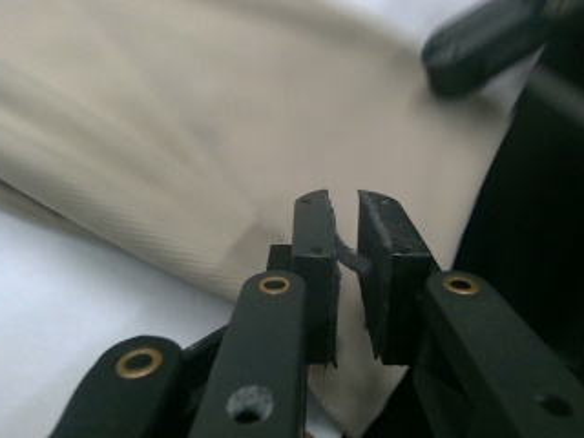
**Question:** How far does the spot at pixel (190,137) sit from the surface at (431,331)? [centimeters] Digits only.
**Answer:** 10.2

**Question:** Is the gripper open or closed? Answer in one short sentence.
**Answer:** The gripper is slightly open, with a narrow gap between its jaws.

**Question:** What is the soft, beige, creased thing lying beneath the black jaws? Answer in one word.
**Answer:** Cloth

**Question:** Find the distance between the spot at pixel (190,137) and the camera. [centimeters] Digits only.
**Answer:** 13.7

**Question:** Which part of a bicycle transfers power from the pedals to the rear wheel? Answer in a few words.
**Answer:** The chain

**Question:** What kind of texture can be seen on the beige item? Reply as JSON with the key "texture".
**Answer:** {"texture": "fine ribbed lines"}

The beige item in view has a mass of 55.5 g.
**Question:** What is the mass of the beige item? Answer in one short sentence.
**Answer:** The beige item has a mass of 55.5 g.

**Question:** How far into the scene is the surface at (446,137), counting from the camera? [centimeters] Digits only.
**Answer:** 16.1

